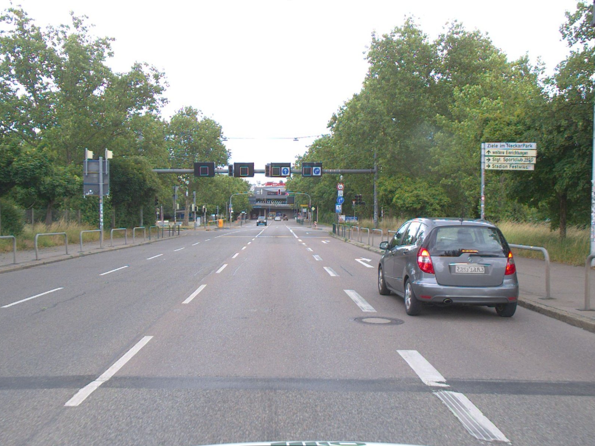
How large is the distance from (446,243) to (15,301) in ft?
26.0

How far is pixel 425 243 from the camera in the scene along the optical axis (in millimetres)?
9205

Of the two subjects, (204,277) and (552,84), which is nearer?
(204,277)

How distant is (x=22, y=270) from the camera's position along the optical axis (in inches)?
706

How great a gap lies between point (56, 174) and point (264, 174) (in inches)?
951

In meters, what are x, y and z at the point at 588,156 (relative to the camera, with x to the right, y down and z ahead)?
(9.57, -2.08, 19.93)

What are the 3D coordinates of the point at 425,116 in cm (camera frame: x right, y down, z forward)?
(971, -767, 4559)

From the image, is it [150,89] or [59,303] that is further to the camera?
[150,89]

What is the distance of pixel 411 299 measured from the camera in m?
10.3

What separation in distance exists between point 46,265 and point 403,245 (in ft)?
44.0

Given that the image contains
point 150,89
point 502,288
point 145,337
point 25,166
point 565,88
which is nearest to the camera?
point 145,337

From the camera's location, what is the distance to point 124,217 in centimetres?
4920

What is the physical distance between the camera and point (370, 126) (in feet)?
157

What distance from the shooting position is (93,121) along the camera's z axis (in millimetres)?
36557

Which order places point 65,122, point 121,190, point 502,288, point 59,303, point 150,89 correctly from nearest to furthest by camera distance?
point 502,288 < point 59,303 < point 65,122 < point 150,89 < point 121,190

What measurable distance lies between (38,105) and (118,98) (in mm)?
8321

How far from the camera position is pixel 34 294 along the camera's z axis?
40.2 feet

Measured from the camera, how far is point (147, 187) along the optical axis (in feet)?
163

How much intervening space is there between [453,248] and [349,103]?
140 ft

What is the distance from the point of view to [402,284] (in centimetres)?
1071

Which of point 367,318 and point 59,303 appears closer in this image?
point 367,318

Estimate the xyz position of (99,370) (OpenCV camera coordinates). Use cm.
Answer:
(-200, 142, 604)

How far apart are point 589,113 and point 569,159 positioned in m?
2.94
